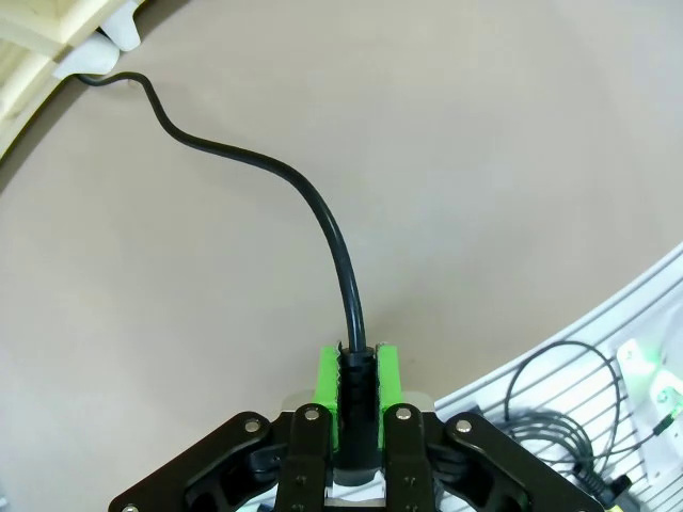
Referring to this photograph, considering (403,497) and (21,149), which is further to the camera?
(21,149)

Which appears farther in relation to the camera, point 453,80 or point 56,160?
point 56,160

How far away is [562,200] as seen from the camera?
9.39 inches

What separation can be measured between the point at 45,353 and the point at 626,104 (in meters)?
0.596

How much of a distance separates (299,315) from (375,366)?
0.141 meters

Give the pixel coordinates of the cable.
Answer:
(328, 222)

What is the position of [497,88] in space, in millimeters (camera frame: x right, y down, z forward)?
(111, -126, 241)

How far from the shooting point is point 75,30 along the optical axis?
22.0 cm

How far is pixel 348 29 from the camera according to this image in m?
0.255

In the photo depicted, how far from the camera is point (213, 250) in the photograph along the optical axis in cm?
28.1

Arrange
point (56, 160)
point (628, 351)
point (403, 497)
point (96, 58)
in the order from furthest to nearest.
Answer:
point (628, 351) → point (56, 160) → point (96, 58) → point (403, 497)

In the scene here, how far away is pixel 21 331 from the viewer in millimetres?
329

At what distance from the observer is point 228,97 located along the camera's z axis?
27.3 centimetres

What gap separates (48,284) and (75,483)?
0.247 meters

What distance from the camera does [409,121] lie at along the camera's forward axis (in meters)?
0.253

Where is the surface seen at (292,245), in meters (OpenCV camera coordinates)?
(-0.035, -0.013, 0.270)

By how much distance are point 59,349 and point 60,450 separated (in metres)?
0.140

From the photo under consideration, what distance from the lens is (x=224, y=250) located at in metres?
0.279
